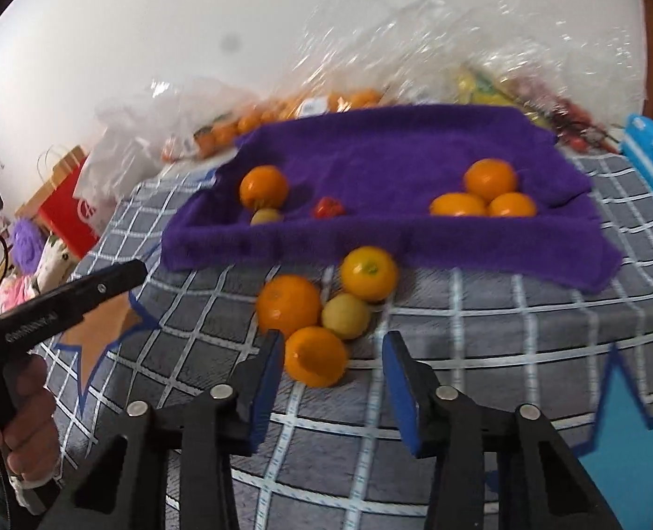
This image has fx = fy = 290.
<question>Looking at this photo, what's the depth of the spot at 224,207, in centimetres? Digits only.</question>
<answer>26</answer>
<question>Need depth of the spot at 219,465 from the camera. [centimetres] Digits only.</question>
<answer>5</answer>
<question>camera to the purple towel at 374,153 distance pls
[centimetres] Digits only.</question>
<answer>29</answer>
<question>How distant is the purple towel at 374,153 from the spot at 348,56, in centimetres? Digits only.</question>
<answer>19</answer>
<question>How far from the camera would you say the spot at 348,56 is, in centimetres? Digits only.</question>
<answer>33</answer>
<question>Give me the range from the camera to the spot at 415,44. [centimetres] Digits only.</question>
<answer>29</answer>
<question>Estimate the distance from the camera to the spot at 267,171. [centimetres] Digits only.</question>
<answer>24</answer>
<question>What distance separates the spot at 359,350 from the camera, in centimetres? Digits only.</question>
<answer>16</answer>
